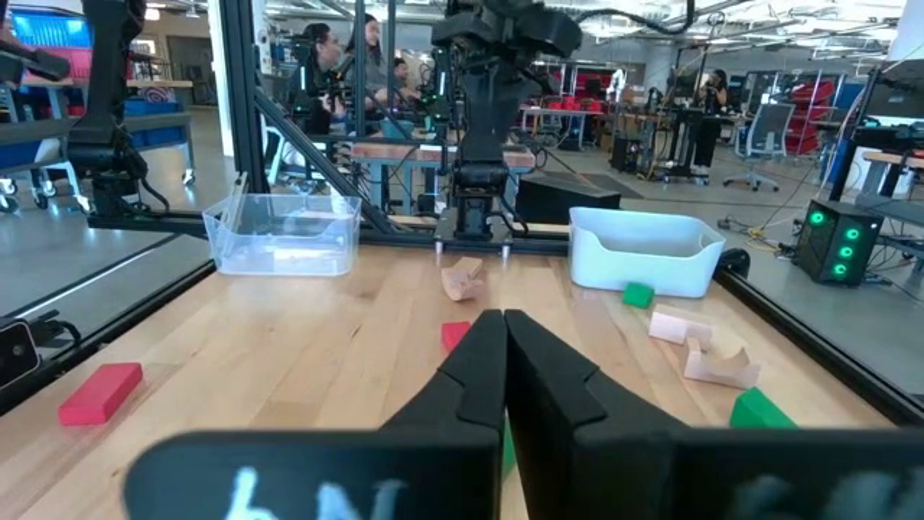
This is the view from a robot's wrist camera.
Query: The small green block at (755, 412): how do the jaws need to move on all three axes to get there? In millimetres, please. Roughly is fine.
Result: right 226 / down 191 / forward 207
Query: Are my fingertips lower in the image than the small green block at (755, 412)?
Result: no
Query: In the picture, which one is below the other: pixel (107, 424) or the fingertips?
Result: pixel (107, 424)
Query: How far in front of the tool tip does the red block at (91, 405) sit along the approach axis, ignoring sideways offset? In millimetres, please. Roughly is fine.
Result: 192
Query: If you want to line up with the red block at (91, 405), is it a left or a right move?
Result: left
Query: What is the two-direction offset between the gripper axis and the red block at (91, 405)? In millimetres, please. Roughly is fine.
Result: left 292 / down 173
